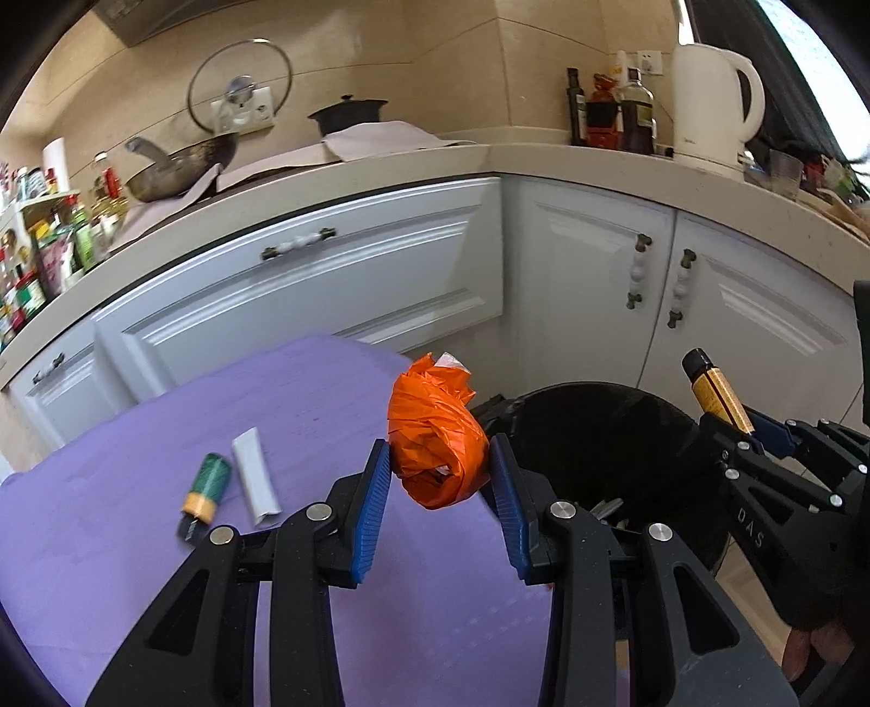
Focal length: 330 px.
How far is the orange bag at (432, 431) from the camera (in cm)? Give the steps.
Real size ≈ 3.1 cm
Edges: (390, 442), (475, 420)
Size in the image = √((475 − 390)² + (442 − 420)²) = 88 px
Depth = focal length × real size / size in the image = 330 × 3.1 / 88 = 11.6 cm
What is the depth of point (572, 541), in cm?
6.2
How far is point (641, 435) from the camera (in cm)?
33.5
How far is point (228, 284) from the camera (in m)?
0.428
